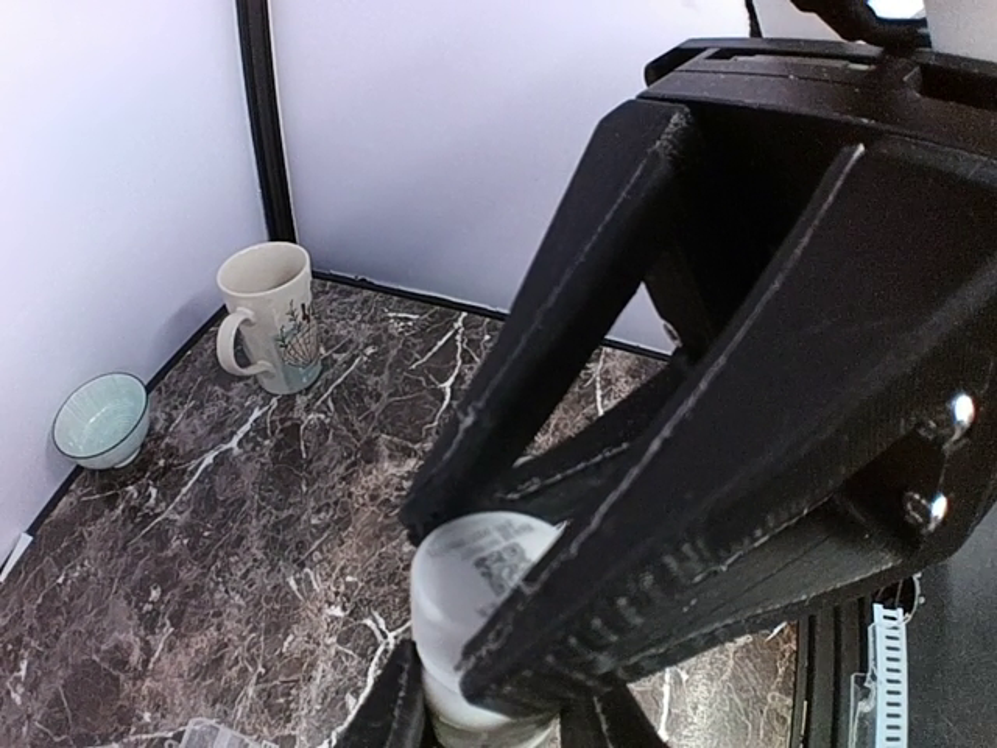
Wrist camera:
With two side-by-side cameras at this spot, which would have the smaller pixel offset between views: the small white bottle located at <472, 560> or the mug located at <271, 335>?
the mug

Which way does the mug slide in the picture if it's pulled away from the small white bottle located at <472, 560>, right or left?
left

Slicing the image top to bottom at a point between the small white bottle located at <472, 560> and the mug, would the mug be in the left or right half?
left

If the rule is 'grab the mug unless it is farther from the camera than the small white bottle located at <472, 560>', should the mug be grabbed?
no

